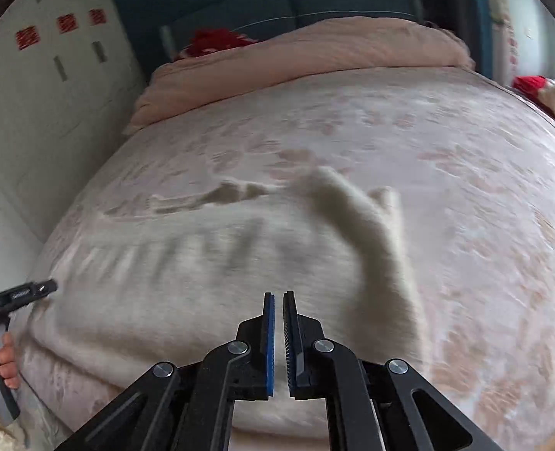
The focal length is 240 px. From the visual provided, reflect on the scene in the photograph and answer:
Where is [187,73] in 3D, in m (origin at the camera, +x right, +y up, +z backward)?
(-0.373, 0.649, -0.814)

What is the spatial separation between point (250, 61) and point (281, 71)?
127 mm

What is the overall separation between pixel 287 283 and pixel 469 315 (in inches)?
6.19

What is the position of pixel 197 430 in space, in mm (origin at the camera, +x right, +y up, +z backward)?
(-19, -48, -39)

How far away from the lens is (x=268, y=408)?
0.413ft

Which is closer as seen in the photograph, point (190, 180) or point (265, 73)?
point (190, 180)

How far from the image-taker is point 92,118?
1.14m

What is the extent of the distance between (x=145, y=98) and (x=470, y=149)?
116.3 cm

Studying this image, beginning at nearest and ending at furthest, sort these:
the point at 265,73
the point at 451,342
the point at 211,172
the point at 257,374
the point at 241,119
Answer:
the point at 257,374 → the point at 451,342 → the point at 211,172 → the point at 241,119 → the point at 265,73

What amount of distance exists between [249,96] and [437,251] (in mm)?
769

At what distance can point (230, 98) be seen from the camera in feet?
2.67

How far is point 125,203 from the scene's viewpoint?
417mm

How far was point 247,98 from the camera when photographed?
28.67 inches

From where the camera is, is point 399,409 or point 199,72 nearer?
point 399,409

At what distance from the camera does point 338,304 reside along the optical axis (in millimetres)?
154

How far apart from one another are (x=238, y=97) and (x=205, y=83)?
6.38 inches

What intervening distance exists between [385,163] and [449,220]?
126mm

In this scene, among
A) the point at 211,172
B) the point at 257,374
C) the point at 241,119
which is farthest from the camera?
the point at 241,119

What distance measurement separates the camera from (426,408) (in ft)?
0.15

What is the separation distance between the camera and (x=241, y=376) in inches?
2.56

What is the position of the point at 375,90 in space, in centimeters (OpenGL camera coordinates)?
(27.3, 38.5, -56.1)

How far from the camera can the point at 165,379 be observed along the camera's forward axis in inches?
2.22

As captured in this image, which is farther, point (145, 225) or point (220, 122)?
point (220, 122)
